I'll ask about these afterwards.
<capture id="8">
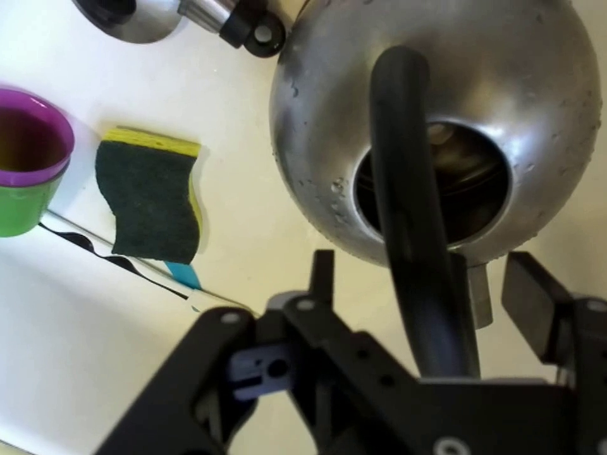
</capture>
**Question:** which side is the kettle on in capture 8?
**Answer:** right

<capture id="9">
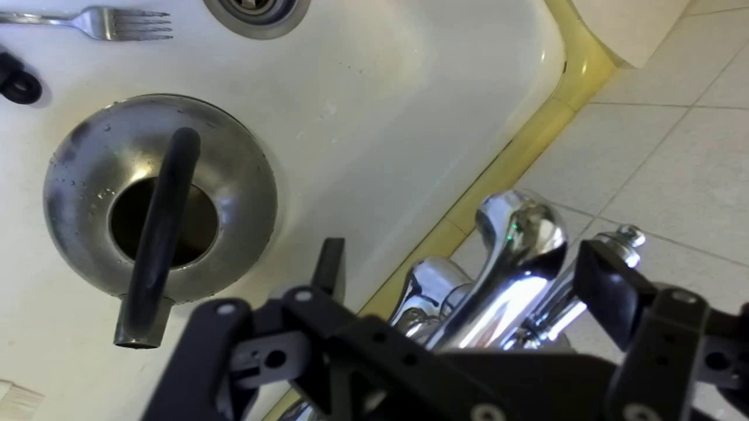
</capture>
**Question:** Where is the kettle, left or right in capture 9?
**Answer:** left

